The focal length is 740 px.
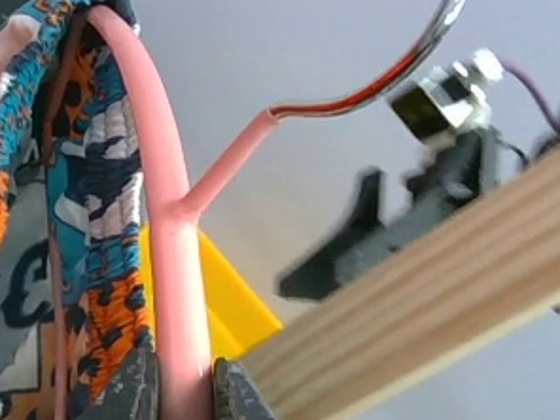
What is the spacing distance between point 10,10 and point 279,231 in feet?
1.421

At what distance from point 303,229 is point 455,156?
0.519 metres

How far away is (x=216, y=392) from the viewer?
0.382 feet

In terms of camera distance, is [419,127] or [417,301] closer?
[417,301]

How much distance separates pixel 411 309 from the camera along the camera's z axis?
11.74 inches

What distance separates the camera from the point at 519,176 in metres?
0.290

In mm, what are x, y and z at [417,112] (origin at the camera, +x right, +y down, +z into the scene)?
(92, -65, 519)

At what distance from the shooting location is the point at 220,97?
0.970 meters

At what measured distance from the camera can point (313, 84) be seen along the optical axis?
92.6 cm

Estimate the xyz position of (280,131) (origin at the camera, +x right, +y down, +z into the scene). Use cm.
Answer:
(-0.1, -9.8, 94.8)

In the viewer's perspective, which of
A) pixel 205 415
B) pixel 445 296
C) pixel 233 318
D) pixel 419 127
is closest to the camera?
pixel 205 415

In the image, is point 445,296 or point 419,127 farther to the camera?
point 419,127

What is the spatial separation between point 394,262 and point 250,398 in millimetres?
208

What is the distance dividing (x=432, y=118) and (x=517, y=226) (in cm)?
23.8

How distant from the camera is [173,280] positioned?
14.1 cm

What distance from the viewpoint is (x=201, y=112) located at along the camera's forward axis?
98.1cm

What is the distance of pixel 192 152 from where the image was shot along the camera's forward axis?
997 millimetres

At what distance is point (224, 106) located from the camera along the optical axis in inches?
38.16

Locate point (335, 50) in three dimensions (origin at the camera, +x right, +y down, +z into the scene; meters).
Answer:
(0.064, -0.189, 0.909)

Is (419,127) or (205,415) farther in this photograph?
(419,127)

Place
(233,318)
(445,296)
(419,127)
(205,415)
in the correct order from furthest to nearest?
1. (233,318)
2. (419,127)
3. (445,296)
4. (205,415)

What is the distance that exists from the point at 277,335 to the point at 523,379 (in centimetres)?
64.6

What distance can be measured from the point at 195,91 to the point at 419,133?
0.507 meters
